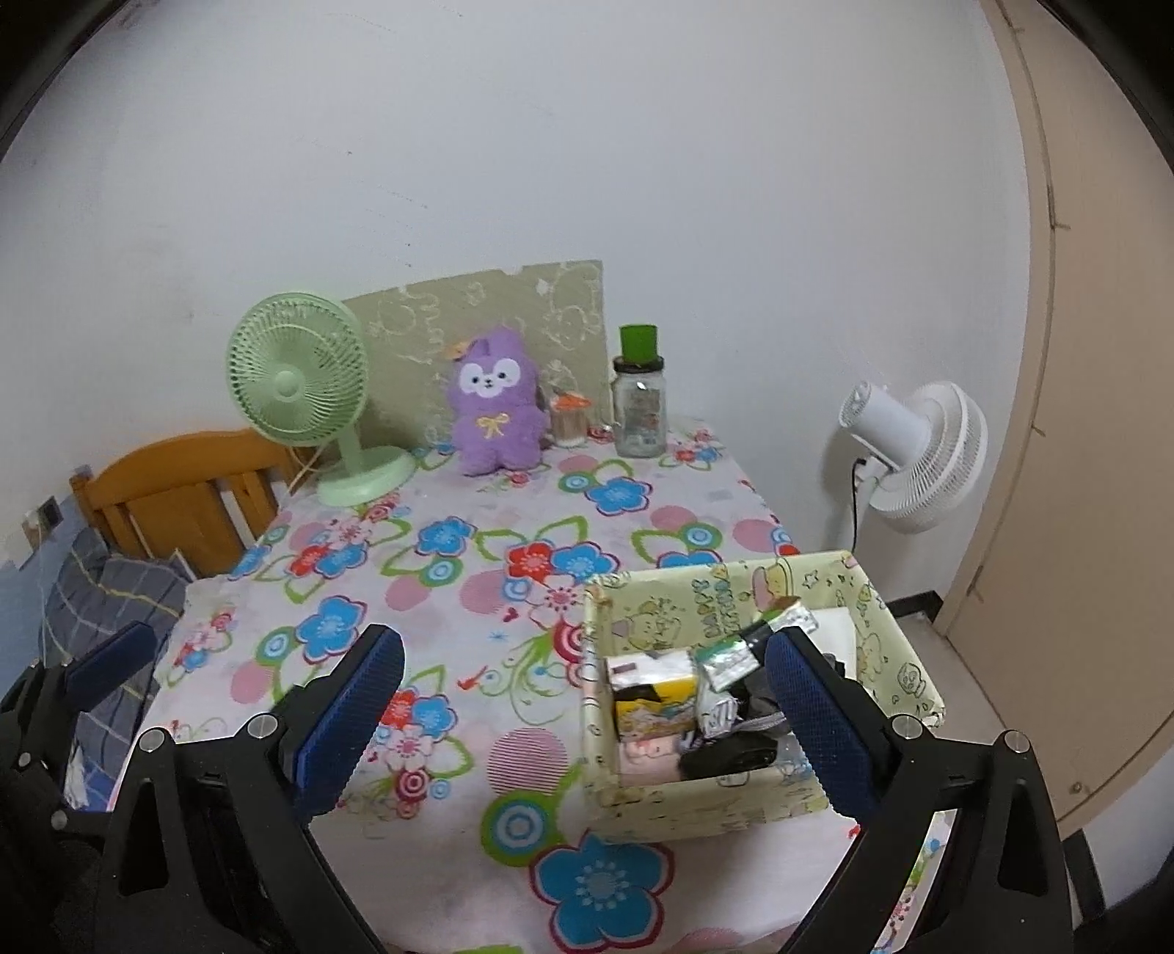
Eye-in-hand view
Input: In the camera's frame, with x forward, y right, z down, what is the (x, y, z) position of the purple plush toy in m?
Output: (0.629, -0.119, -0.109)
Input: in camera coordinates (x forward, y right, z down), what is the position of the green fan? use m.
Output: (0.465, -0.352, -0.162)
